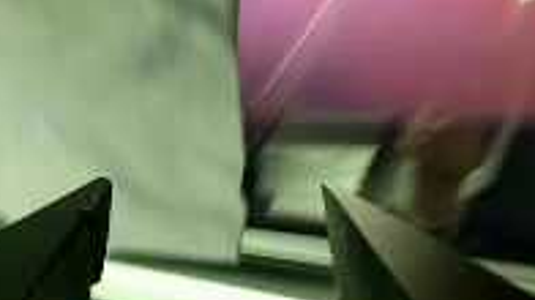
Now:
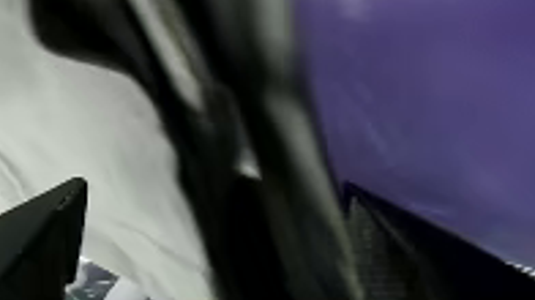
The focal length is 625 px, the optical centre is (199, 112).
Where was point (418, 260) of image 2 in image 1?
on the gripper
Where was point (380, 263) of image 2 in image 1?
on the gripper
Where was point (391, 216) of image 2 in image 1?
on the gripper
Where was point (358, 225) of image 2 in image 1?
on the gripper
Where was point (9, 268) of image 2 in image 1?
on the gripper
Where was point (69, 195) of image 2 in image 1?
on the gripper
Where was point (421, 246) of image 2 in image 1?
on the gripper
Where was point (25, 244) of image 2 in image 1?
on the gripper
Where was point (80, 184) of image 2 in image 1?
on the gripper
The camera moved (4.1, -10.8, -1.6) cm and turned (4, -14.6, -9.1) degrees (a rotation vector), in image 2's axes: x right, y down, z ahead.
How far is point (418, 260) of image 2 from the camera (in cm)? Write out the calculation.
In image 1: it moves with the camera, so can't triangulate
Depth by eye ≈ 12.0 cm
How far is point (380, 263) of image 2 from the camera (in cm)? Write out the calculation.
In image 1: it moves with the camera, so can't triangulate
Depth by eye ≈ 13.9 cm
